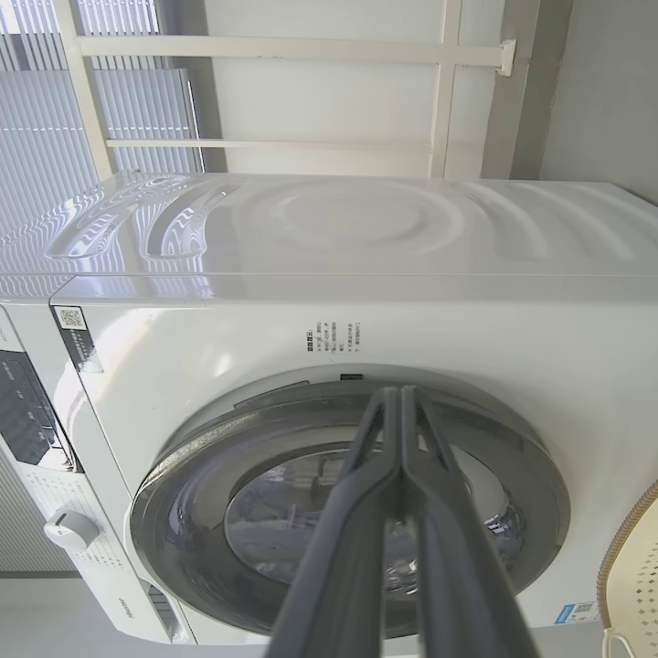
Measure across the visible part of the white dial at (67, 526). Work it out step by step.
Actual span ~ 5.2 cm
Endpoints: (51, 516), (91, 543)
Apparent span = sqrt((91 - 51)**2 + (543 - 516)**2) = 48 px
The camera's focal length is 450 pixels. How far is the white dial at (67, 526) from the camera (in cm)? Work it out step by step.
Distance from the camera = focal length * actual span / apparent span = 450 * 5.2 / 48 = 48.8 cm
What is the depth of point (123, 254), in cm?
40.3
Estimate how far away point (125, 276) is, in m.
0.370
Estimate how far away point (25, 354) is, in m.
0.367
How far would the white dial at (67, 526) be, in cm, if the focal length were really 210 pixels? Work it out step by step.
Distance from the camera = focal length * actual span / apparent span = 210 * 5.2 / 48 = 22.8 cm
